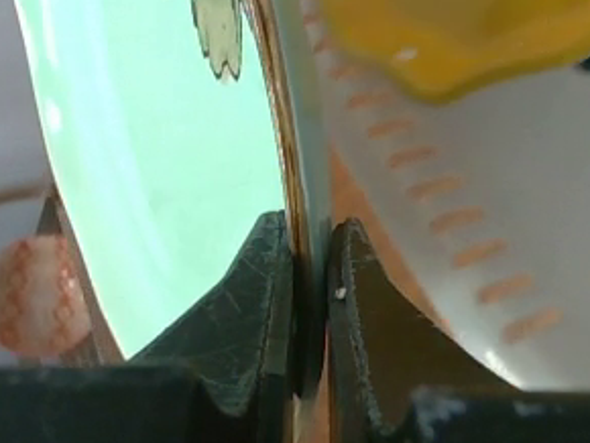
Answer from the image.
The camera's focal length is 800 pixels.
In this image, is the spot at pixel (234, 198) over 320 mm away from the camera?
no

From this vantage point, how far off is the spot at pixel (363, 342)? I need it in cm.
8.9 cm

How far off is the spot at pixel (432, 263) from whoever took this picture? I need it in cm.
22.0 cm

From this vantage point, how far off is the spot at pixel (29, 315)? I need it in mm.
793 mm

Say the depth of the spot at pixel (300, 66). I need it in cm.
11.4 cm

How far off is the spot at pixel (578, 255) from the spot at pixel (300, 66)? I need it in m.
0.139 m

